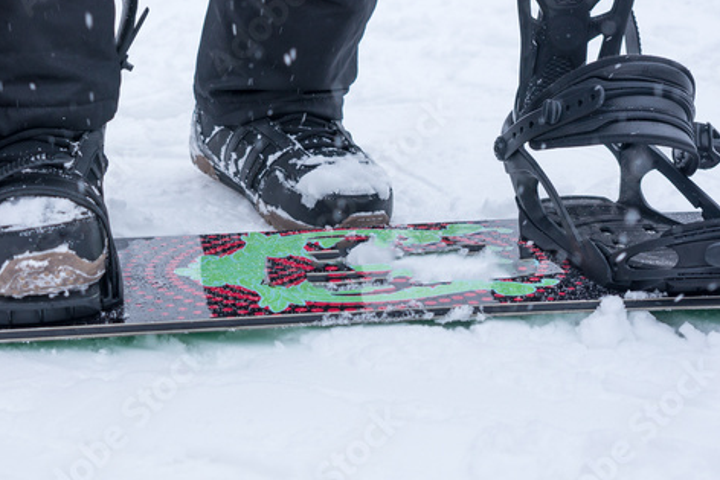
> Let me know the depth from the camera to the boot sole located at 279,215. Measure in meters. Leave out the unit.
1.54
